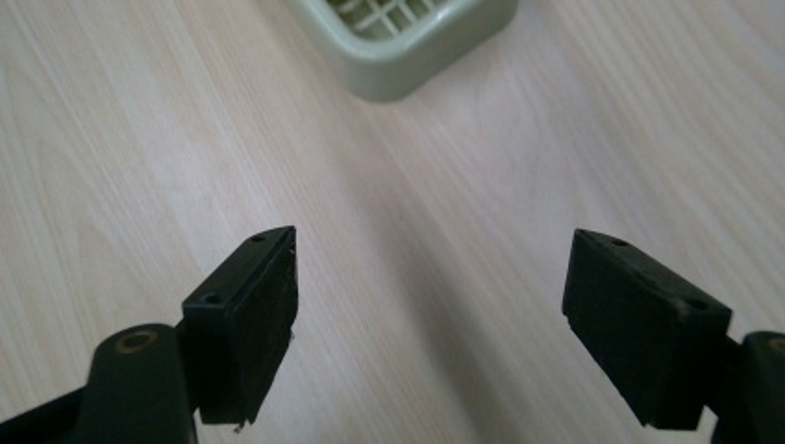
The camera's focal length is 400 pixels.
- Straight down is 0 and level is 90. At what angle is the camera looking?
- 5 degrees.
